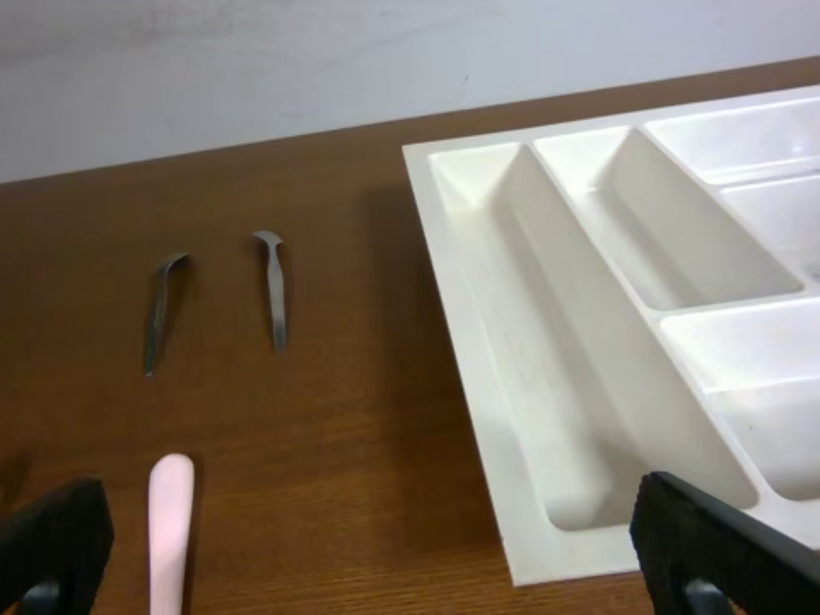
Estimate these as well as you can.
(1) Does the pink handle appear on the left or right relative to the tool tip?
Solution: left
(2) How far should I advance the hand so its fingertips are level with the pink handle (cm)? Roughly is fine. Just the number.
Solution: 14
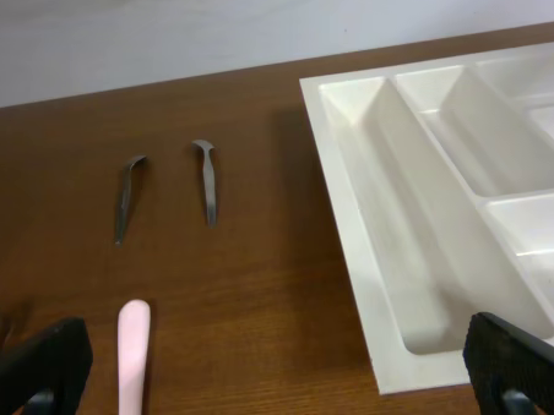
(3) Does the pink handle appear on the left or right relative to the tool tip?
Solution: left
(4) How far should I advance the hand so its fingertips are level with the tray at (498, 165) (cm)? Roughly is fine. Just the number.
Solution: 26
